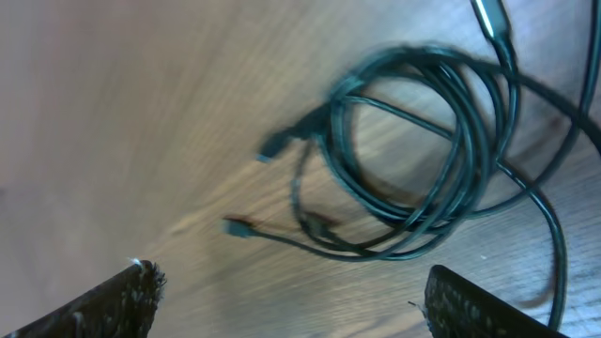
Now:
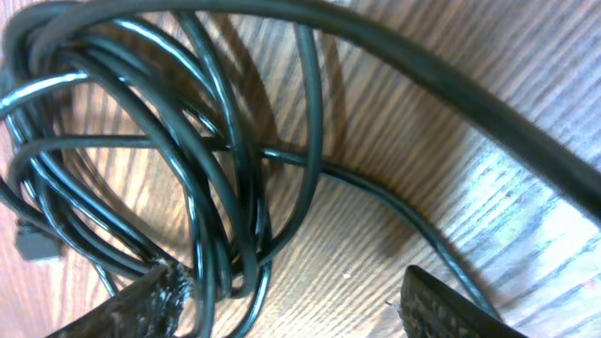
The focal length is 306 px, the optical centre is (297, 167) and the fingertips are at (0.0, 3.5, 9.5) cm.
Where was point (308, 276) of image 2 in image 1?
[454, 248]
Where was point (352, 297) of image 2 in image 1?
[476, 273]
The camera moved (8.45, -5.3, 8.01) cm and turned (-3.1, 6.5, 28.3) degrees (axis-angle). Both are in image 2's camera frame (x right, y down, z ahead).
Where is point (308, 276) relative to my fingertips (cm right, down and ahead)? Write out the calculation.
Match in image 1: (454, 248)
Lens distortion: small
Corrected for the turn = (454, 248) rotated by (3.1, -6.5, -28.3) degrees = (427, 157)
Parallax in x = 427 - 308 = 119 px
Pixels from centre = 427 - 297 = 130 px
Depth = (focal length * move right - pixels from centre * move ahead) / parallax = (306 * 8.45 - 130 * 8.01) / 119 = (2585.7 - 1041.3) / 119 = 1544.4 / 119 = 13.0 cm
Right of the camera = (x - centre x) * depth / focal length = (308 - 297) * 13.0 / 306 = 0.5 cm
Down from the camera = (y - centre y) * depth / focal length = (276 - 167) * 13.0 / 306 = 4.6 cm
Offset = (right, down, depth) - fingertips = (0.5, 4.6, 13.0) - (0.0, 3.5, 9.5) = (0.5, 1.1, 3.5) cm
Is that point where the fingertips would close? no
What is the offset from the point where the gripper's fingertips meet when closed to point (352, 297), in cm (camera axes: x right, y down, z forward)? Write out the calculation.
Match in image 1: (476, 273)
Lens distortion: small
Corrected for the turn = (476, 273) rotated by (3.1, -6.5, -28.3) degrees = (454, 168)
Parallax in y = 168 - 297 = -129 px
Pixels from centre = 168 - 167 = 1 px
Depth = (focal length * move down - pixels from centre * move ahead) / parallax = (306 * (-5.3) - 1 * 8.01) / (-129) = (-1621.8 - 8.01) / (-129) = -1629.81 / (-129) = 12.6 cm
Right of the camera = (x - centre x) * depth / focal length = (352 - 297) * 12.6 / 306 = 2.3 cm
Down from the camera = (y - centre y) * depth / focal length = (297 - 167) * 12.6 / 306 = 5.4 cm
Offset = (right, down, depth) - fingertips = (2.3, 5.4, 12.6) - (0.0, 3.5, 9.5) = (2.3, 1.9, 3.1) cm
Is that point where the fingertips would close? no
